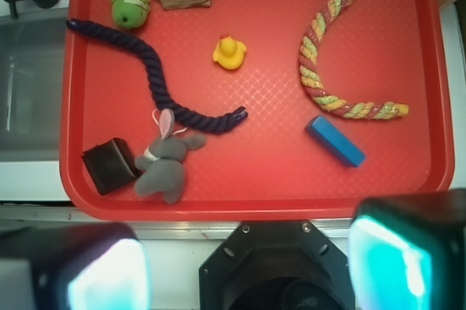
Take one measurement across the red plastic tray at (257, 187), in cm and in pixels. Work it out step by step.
Actual size ≈ 40.1 cm
Edges: (63, 81), (446, 81)
Size in the image = 446 − 63 = 383 px
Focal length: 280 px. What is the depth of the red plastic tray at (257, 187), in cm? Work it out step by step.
Depth = focal length × actual size ÷ size in the image = 280 × 40.1 ÷ 383 = 29.3 cm
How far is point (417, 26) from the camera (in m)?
0.305
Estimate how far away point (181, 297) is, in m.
0.278
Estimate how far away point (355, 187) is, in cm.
29.1
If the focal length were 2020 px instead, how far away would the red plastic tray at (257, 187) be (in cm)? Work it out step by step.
Depth = focal length × actual size ÷ size in the image = 2020 × 40.1 ÷ 383 = 211.5 cm
